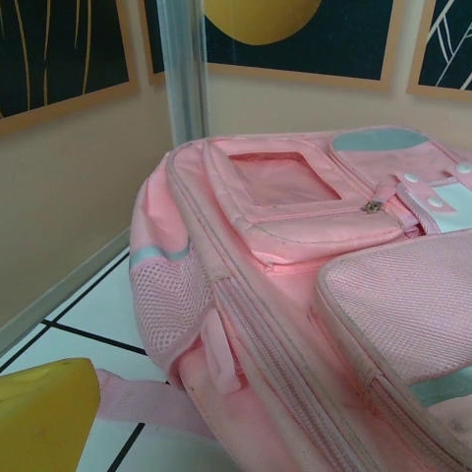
To center on the pink strap at (155,403), the arm must translate left.
The forward distance from the fingertips along the tool axis to the pink strap at (155,403) is 86 millimetres.
Pointing the TCP at the pink strap at (155,403) means moving it in the image down.
